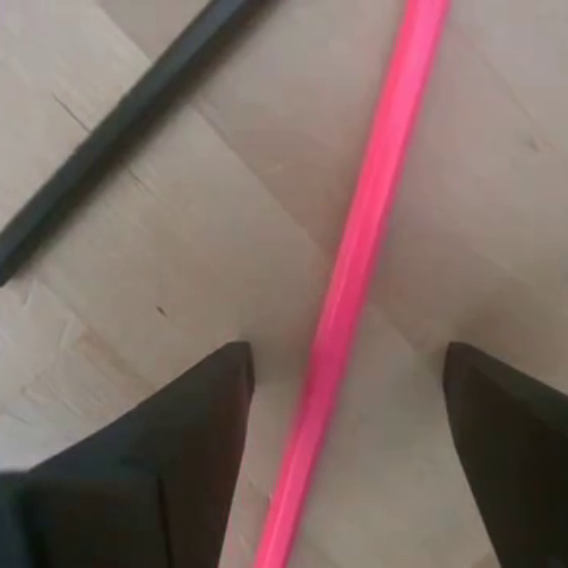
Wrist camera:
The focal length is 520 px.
- If a hand at the photo's centre reaches for the black pencil near (104, 133), does it go left or right?
= left
- Suppose the pink pencil near (358, 261) and the black pencil near (104, 133) switched positions. On which side of the black pencil near (104, 133) would the pink pencil near (358, 261) then be, left or right?
= left
